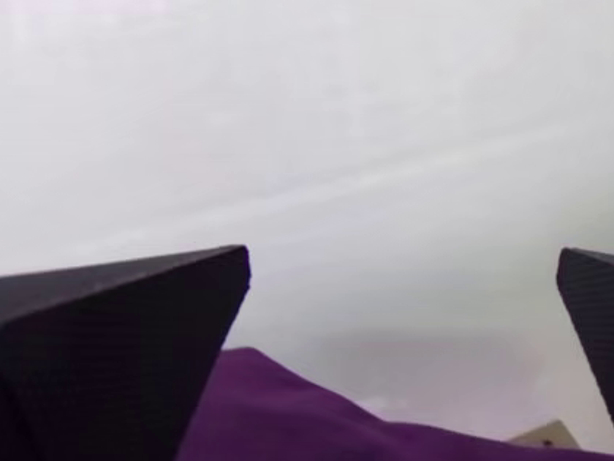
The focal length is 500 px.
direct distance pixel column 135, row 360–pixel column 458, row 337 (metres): 0.37
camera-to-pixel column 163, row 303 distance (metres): 0.08
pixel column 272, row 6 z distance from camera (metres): 0.28
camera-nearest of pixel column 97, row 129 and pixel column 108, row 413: pixel column 108, row 413
